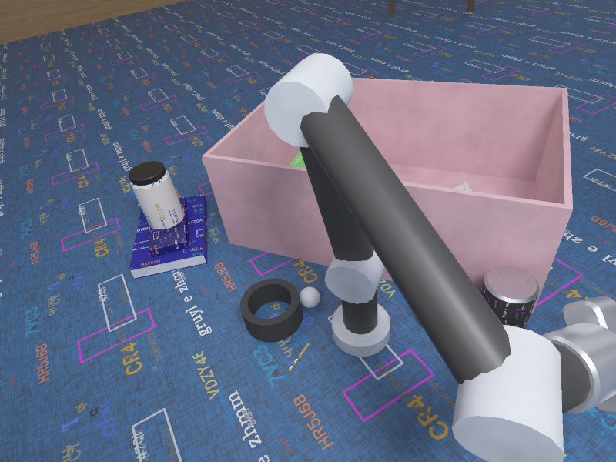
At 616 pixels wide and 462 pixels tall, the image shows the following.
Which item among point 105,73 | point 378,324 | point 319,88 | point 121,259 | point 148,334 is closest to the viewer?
point 319,88

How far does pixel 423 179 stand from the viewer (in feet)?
3.296

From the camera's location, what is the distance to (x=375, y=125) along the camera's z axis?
3.343 ft

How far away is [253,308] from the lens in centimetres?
74.2

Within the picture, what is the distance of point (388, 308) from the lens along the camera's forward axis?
72.7cm

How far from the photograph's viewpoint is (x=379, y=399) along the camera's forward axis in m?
0.605

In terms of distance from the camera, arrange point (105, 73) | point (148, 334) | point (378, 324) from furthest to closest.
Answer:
point (105, 73) > point (148, 334) > point (378, 324)

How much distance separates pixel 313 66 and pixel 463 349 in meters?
0.303

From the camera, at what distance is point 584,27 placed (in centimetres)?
168.1

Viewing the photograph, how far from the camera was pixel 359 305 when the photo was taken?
0.605 m

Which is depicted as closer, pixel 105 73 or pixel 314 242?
pixel 314 242

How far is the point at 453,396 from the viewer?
1.953 feet

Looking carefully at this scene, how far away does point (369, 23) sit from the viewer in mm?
2069

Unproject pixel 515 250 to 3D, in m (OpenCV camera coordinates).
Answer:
(0.312, 0.029, 0.620)

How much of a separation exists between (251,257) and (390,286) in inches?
11.59

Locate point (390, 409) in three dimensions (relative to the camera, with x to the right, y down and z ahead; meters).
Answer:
(0.119, 0.256, 0.592)

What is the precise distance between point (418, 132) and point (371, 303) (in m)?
0.535

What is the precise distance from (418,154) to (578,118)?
0.508 metres

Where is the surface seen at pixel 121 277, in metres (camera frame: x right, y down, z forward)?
(-0.391, 0.098, 0.865)

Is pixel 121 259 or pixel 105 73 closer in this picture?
pixel 121 259

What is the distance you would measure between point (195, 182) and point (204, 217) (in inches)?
7.95

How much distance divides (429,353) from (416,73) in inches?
46.31

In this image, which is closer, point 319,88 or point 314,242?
point 319,88
